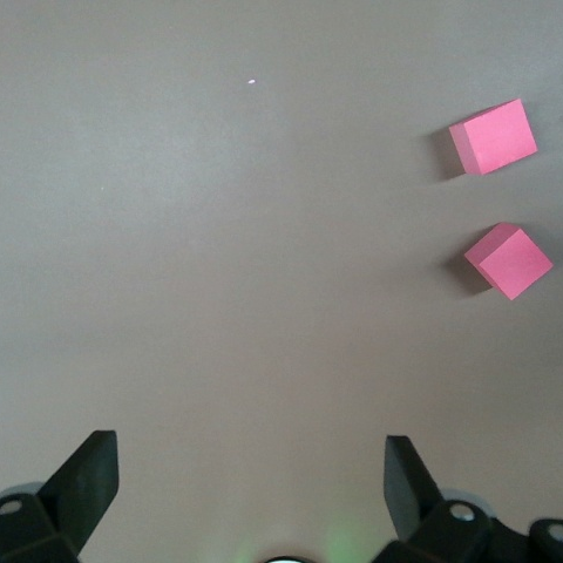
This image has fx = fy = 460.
If you stood in front of the camera looking at it, would the pink-red block at pixel x=509, y=260 be on your right?
=> no
With pixel x increasing to the right, is the pink-red block at pixel x=509, y=260's x-coordinate minus the image centre's x positive or negative?
=> positive
